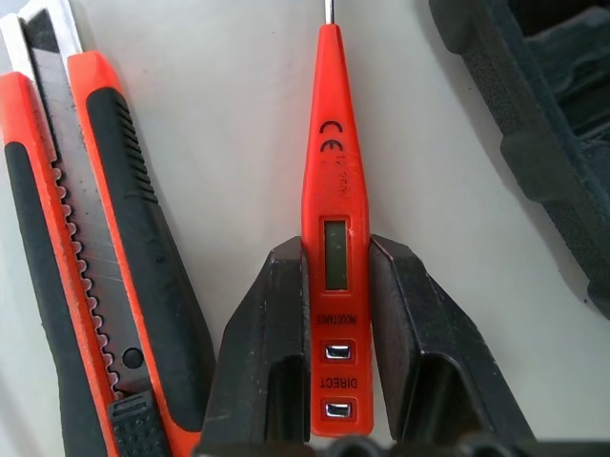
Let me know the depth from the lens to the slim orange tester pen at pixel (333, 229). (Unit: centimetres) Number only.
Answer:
9.0
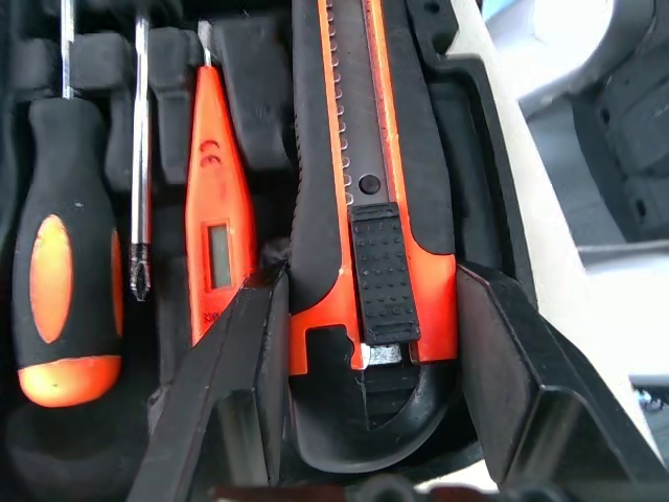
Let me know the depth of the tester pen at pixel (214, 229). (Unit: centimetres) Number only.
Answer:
10.3
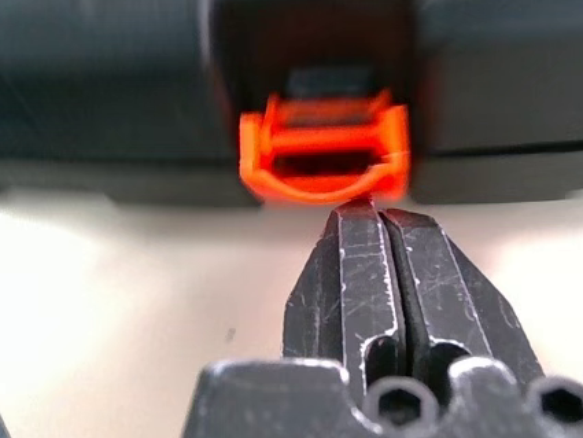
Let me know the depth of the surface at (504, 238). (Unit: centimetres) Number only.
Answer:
12.2
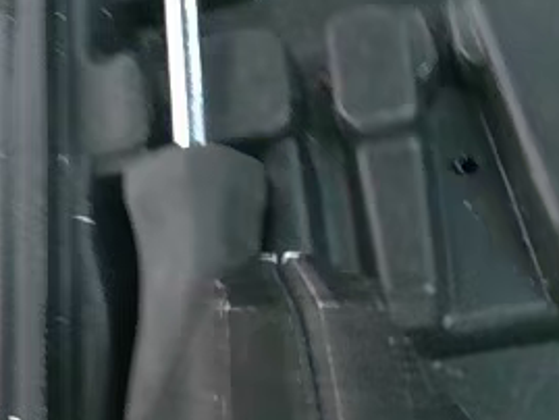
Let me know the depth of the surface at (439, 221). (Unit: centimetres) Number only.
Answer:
11.6
